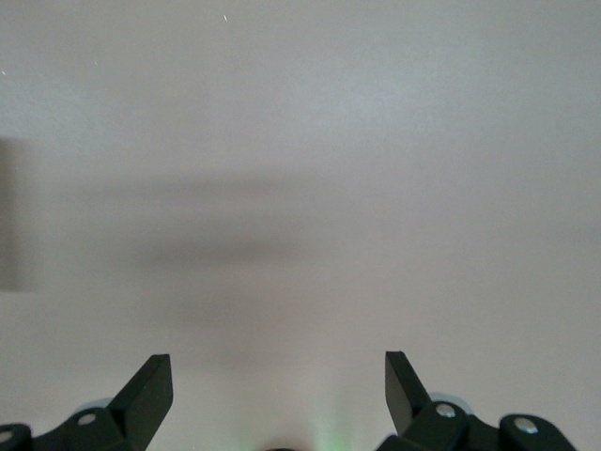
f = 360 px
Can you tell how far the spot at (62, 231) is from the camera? About 0.583 m.
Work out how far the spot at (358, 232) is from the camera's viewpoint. About 0.577 m.
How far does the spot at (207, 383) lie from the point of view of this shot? About 0.649 m.
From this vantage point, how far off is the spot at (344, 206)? About 0.567 m.
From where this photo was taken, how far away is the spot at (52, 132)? About 0.544 m.
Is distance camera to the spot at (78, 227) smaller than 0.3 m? No.
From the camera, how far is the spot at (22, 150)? About 0.551 m.
